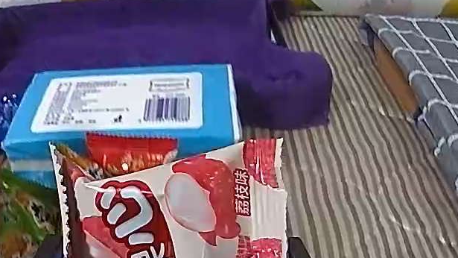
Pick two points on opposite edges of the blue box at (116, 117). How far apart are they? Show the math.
Real size ~ 15.7 cm
Opposite edges: (7, 135), (234, 99)
Size in the image = sqrt((234 - 7)**2 + (135 - 99)**2) = 230 px
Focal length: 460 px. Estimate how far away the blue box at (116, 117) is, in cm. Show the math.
Distance = focal length * real size / size in the image = 460 * 15.7 / 230 = 31.4 cm
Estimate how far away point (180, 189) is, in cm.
11.2
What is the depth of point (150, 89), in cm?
32.3
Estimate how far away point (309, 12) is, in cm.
54.2
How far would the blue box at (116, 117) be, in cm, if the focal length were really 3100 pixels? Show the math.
Distance = focal length * real size / size in the image = 3100 * 15.7 / 230 = 211.6 cm
